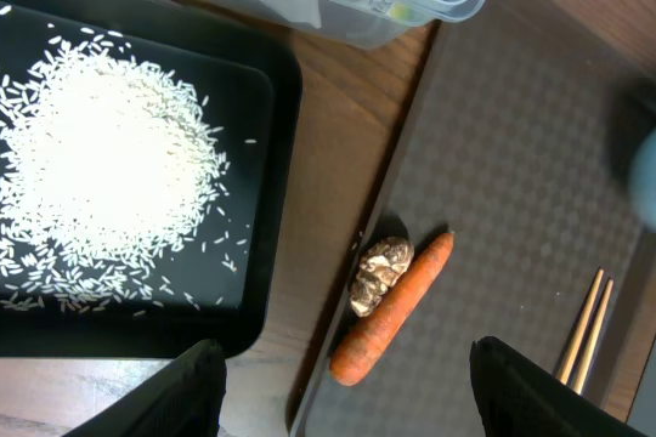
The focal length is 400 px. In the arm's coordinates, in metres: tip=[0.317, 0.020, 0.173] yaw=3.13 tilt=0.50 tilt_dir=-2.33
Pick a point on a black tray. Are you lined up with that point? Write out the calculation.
Black tray: pixel (239, 67)
Where the gripper would land: (253, 244)
Error right in the image ≈ -0.008 m
Error up in the image ≈ 0.113 m
Image right, in the arm's axes = (cos(yaw), sin(yaw)) = (cos(3.13), sin(3.13)) = (-1.000, 0.012)
Image up, in the arm's axes = (-sin(yaw), cos(yaw)) = (-0.012, -1.000)
Move = error right × image right + error up × image up = -0.008 × (-1.000, 0.012) + 0.113 × (-0.012, -1.000) = (0.007, -0.113) m
Target = tip + move = (0.317, 0.020) + (0.007, -0.113) = (0.324, -0.093) m
Distance to move = √(0.007² + (-0.113)²) = 0.113 m
Lined up (within 0.02 m)? 0.113 ≥ 0.02, so no
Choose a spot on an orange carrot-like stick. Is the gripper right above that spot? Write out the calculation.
Orange carrot-like stick: pixel (361, 350)
Where the gripper would land: (253, 244)
Error right in the image ≈ 0.068 m
Error up in the image ≈ -0.071 m
Image right, in the arm's axes = (cos(yaw), sin(yaw)) = (cos(3.13), sin(3.13)) = (-1.000, 0.012)
Image up, in the arm's axes = (-sin(yaw), cos(yaw)) = (-0.012, -1.000)
Move = error right × image right + error up × image up = 0.068 × (-1.000, 0.012) + (-0.071) × (-0.012, -1.000) = (-0.067, 0.072) m
Target = tip + move = (0.317, 0.020) + (-0.067, 0.072) = (0.250, 0.092) m
Distance to move = √((-0.067)² + 0.072²) = 0.098 m
Lined up (within 0.02 m)? 0.098 ≥ 0.02, so no
